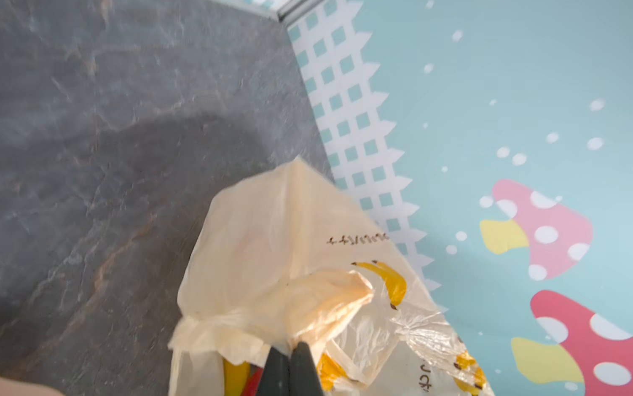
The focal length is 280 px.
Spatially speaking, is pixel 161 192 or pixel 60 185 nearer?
pixel 60 185

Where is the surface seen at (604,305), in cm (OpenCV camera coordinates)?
(51.3, 18.3, 56.8)

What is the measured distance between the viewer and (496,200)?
23.31 inches

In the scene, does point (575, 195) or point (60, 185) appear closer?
point (60, 185)

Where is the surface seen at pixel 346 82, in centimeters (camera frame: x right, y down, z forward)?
(6.4, -24.5, 65.2)

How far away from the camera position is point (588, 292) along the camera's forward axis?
0.571 m

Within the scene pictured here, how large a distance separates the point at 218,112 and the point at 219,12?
0.171 m

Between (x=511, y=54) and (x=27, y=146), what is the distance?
67.4 centimetres

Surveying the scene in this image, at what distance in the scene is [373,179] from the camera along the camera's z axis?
688 mm

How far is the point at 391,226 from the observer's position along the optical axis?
0.700 metres

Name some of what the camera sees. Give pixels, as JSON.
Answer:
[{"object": "red strawberry", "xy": [255, 388]}]

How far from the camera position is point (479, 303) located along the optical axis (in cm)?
66.2

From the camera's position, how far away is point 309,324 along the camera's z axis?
94 millimetres

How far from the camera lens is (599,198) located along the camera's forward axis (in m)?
0.527

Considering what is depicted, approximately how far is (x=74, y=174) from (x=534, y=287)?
2.521 feet

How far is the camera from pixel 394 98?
0.618m

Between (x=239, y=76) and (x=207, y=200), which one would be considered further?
(x=239, y=76)

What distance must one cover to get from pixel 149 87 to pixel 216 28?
7.07 inches
